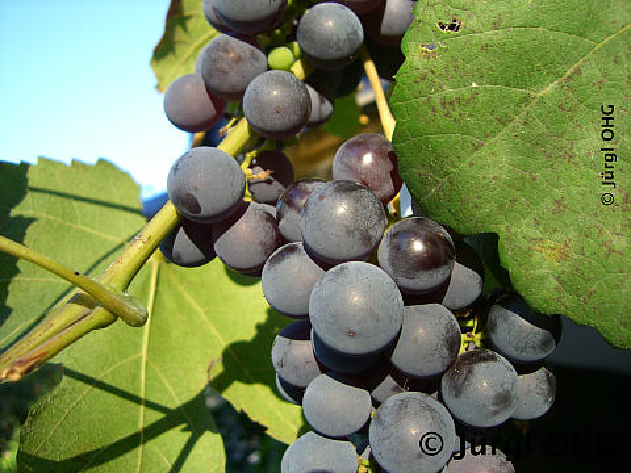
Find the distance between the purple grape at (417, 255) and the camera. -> Close to 137 millimeters.
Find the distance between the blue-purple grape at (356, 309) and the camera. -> Close to 132 millimeters.
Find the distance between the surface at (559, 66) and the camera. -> Close to 134 millimeters.
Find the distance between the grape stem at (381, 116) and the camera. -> Close to 162 millimeters.
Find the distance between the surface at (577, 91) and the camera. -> Close to 133 millimeters.
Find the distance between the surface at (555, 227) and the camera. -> Close to 135 millimeters.
